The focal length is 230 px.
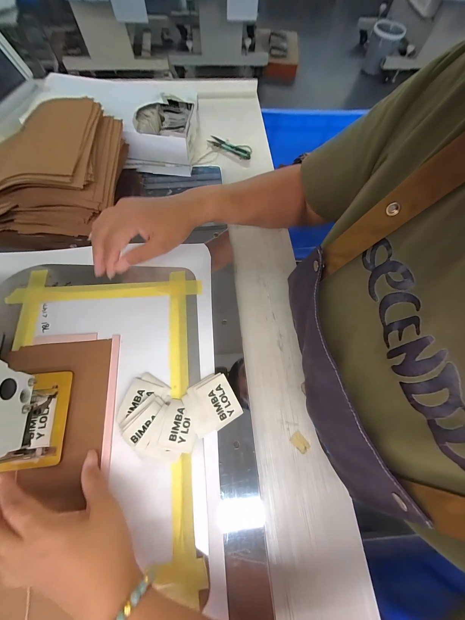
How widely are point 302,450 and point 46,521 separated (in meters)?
0.278

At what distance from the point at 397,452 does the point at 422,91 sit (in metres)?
0.294

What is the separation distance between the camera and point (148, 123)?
0.462 meters

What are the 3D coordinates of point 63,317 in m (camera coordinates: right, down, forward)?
(-0.246, 0.010, 0.333)

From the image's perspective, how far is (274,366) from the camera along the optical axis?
339 mm

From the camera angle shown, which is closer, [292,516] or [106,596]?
[106,596]

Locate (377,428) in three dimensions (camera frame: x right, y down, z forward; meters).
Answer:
(0.119, 0.098, 0.189)

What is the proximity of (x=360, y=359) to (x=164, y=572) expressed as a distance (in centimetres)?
29.7

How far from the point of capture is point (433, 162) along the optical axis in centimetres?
17.4

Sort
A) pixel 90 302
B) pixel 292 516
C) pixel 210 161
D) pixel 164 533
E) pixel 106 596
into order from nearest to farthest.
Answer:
pixel 106 596 → pixel 164 533 → pixel 292 516 → pixel 90 302 → pixel 210 161

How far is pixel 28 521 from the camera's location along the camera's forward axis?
20.6cm

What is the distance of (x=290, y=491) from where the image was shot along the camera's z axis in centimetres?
28.6

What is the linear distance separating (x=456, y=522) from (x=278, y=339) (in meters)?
0.239

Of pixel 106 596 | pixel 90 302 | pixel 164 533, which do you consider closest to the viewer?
pixel 106 596

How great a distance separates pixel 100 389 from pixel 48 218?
0.898ft

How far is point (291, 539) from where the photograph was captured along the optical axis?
275 mm

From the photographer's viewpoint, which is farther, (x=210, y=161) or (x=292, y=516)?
(x=210, y=161)

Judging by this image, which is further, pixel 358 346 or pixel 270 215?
pixel 270 215

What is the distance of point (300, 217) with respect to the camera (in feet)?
1.302

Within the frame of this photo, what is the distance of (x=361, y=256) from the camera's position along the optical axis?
0.723 feet

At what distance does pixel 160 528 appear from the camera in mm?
255

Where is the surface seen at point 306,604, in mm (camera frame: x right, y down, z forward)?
(82, 323, 252)

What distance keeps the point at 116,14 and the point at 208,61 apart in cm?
74.9
